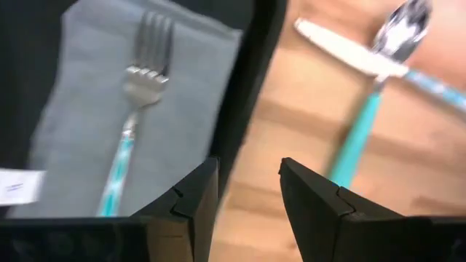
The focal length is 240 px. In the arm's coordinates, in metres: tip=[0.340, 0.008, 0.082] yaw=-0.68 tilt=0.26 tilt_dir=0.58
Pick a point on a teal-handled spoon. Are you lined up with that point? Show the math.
Teal-handled spoon: at (404, 21)
Going straight down, the gripper lands at: (237, 143)
Gap right in the image ≈ 0.138 m
Gap up in the image ≈ 0.099 m
Image right, in the arm's axes = (cos(yaw), sin(yaw)) = (cos(-0.68), sin(-0.68)) = (0.778, -0.629)
Image up, in the arm's axes = (-sin(yaw), cos(yaw)) = (0.629, 0.778)
Move = gap right × image right + gap up × image up = 0.138 × (0.778, -0.629) + 0.099 × (0.629, 0.778) = (0.170, -0.010) m
Goal = tip + move = (0.340, 0.008) + (0.170, -0.010) = (0.510, -0.002) m
Distance to move = √(0.170² + (-0.010)²) = 0.170 m
Lined up (within 0.02 m)? 0.170 ≥ 0.02, so no
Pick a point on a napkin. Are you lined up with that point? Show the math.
Napkin: at (80, 109)
Going straight down, the gripper lands at: (237, 143)
Gap right in the image ≈ -0.117 m
Gap up in the image ≈ 0.025 m
Image right, in the arm's axes = (cos(yaw), sin(yaw)) = (cos(-0.68), sin(-0.68)) = (0.778, -0.629)
Image up, in the arm's axes = (-sin(yaw), cos(yaw)) = (0.629, 0.778)
Move = gap right × image right + gap up × image up = -0.117 × (0.778, -0.629) + 0.025 × (0.629, 0.778) = (-0.075, 0.093) m
Goal = tip + move = (0.340, 0.008) + (-0.075, 0.093) = (0.265, 0.101) m
Distance to move = √((-0.075)² + 0.093²) = 0.119 m
Lined up (within 0.02 m)? 0.119 ≥ 0.02, so no
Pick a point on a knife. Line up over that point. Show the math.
Knife: at (342, 50)
Going straight down, the gripper lands at: (237, 143)
Gap right in the image ≈ 0.093 m
Gap up in the image ≈ 0.077 m
Image right, in the arm's axes = (cos(yaw), sin(yaw)) = (cos(-0.68), sin(-0.68)) = (0.778, -0.629)
Image up, in the arm's axes = (-sin(yaw), cos(yaw)) = (0.629, 0.778)
Move = gap right × image right + gap up × image up = 0.093 × (0.778, -0.629) + 0.077 × (0.629, 0.778) = (0.121, 0.001) m
Goal = tip + move = (0.340, 0.008) + (0.121, 0.001) = (0.461, 0.009) m
Distance to move = √(0.121² + 0.001²) = 0.121 m
Lined up to begin with (within 0.02 m)? 0.121 ≥ 0.02, so no
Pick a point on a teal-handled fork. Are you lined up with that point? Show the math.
Teal-handled fork: at (145, 73)
Going straight down, the gripper lands at: (237, 143)
Gap right in the image ≈ -0.069 m
Gap up in the image ≈ 0.054 m
Image right, in the arm's axes = (cos(yaw), sin(yaw)) = (cos(-0.68), sin(-0.68)) = (0.778, -0.629)
Image up, in the arm's axes = (-sin(yaw), cos(yaw)) = (0.629, 0.778)
Move = gap right × image right + gap up × image up = -0.069 × (0.778, -0.629) + 0.054 × (0.629, 0.778) = (-0.020, 0.085) m
Goal = tip + move = (0.340, 0.008) + (-0.020, 0.085) = (0.320, 0.093) m
Distance to move = √((-0.020)² + 0.085²) = 0.087 m
Lined up (within 0.02 m)? 0.087 ≥ 0.02, so no
